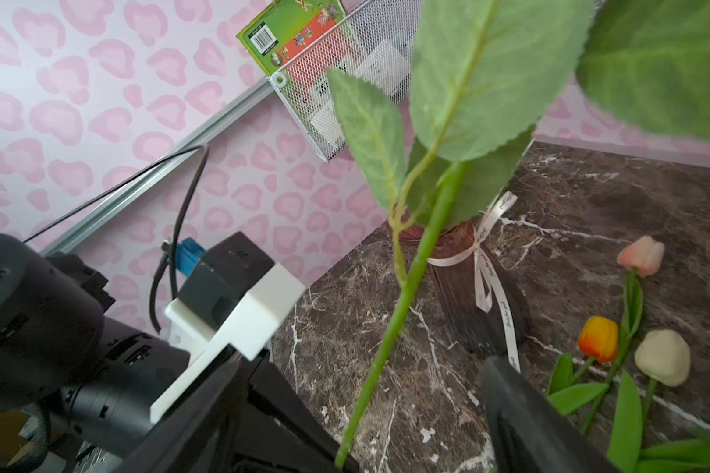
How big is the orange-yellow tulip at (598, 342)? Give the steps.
Actual span ≈ 4.3 cm
Edge pixels: (592, 356), (610, 319)
Span in pixels = √((610 - 592)² + (356 - 319)²) = 41 px
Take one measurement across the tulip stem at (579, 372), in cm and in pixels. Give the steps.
Actual span ≈ 3.9 cm
Edge pixels: (569, 384), (594, 356)
Span in pixels = √((594 - 569)² + (384 - 356)²) = 38 px
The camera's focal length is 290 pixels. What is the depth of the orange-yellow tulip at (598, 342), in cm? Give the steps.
Distance from the camera = focal length · actual span / span in pixels = 290 · 4.3 / 41 = 30.4 cm
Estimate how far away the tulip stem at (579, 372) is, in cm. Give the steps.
Distance from the camera = focal length · actual span / span in pixels = 290 · 3.9 / 38 = 29.8 cm
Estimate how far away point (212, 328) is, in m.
0.131
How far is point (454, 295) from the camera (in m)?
0.339
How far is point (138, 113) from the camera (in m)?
0.548
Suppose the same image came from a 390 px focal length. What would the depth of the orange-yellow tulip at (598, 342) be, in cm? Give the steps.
Distance from the camera = focal length · actual span / span in pixels = 390 · 4.3 / 41 = 40.9 cm
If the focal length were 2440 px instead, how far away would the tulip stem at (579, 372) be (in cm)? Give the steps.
Distance from the camera = focal length · actual span / span in pixels = 2440 · 3.9 / 38 = 250.4 cm
